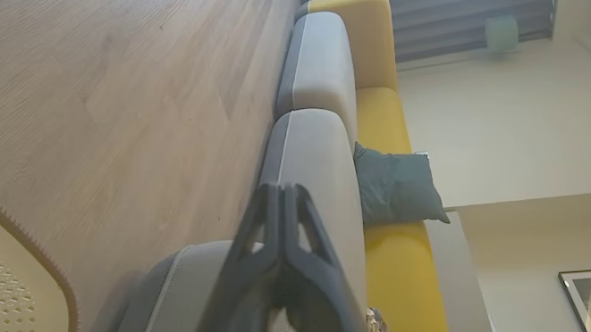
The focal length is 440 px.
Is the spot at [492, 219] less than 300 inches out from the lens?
Yes.
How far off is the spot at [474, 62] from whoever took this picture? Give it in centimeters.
About 364.4 centimeters.
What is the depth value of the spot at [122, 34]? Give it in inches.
About 34.6 inches.
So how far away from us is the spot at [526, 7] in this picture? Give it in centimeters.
About 350.6 centimeters.
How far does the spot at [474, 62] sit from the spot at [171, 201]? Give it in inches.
About 130.5 inches.
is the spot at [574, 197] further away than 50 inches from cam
Yes.
